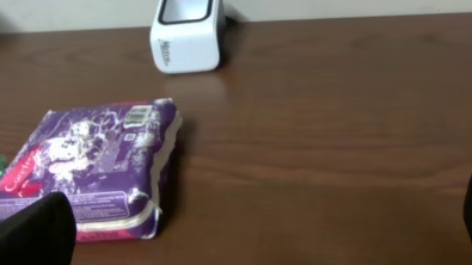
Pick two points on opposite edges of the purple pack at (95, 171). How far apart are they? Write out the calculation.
Real span: about 12.3 cm
Edges: (2, 177), (166, 168)
Span in the image = sqrt((166 - 2)^2 + (177 - 168)^2) = 164 px
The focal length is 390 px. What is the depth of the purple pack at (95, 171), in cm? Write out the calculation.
Distance from the camera = focal length * real span / span in the image = 390 * 12.3 / 164 = 29.2 cm
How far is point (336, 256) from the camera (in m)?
0.265
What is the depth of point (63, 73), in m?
0.565
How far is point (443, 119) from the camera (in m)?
0.369
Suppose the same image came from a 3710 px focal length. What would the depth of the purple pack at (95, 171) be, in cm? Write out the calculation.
Distance from the camera = focal length * real span / span in the image = 3710 * 12.3 / 164 = 278.2 cm
